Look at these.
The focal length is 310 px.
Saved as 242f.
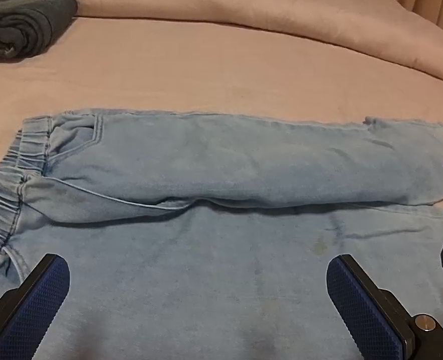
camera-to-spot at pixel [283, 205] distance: 26.6 centimeters.
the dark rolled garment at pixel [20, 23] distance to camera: 39.8 centimeters.
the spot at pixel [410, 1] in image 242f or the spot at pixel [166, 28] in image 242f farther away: The spot at pixel [410, 1] in image 242f.
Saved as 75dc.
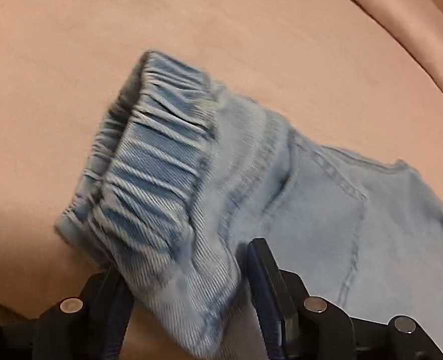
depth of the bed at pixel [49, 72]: 16.5 centimeters.
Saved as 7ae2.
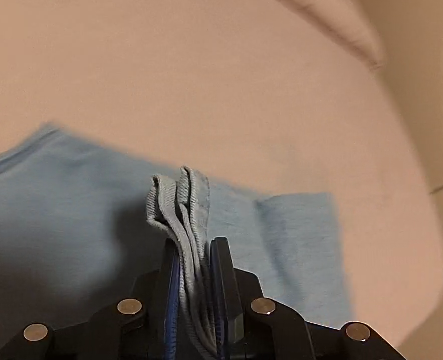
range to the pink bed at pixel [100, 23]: 22.2 centimeters.
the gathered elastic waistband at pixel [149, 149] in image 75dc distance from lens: 11.1 centimeters.
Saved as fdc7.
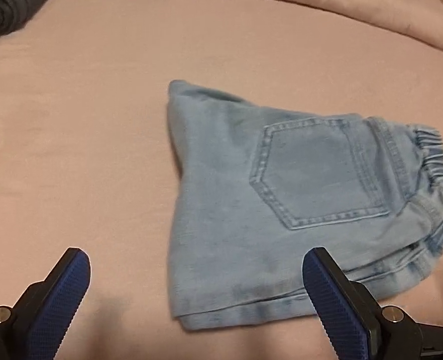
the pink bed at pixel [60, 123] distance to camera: 28.0 centimeters.
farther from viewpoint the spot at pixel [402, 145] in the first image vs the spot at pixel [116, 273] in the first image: The spot at pixel [402, 145] in the first image.
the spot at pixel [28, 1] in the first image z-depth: 42.9 centimeters.
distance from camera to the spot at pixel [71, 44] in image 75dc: 18.1 centimeters.
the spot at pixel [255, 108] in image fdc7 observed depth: 27.0 centimeters.
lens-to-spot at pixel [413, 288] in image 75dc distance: 20.7 centimeters.
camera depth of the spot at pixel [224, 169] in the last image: 23.6 centimeters.
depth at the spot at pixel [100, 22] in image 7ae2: 22.2 centimeters.
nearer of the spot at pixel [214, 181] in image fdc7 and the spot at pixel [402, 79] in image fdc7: The spot at pixel [214, 181] in image fdc7.
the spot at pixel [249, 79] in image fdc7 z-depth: 36.9 centimeters.
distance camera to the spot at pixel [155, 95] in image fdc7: 32.3 centimeters.
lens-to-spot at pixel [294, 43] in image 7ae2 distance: 47.3 centimeters.
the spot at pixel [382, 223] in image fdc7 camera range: 21.1 centimeters.
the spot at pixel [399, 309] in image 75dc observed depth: 19.3 centimeters.
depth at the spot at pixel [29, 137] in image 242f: 27.1 centimeters.
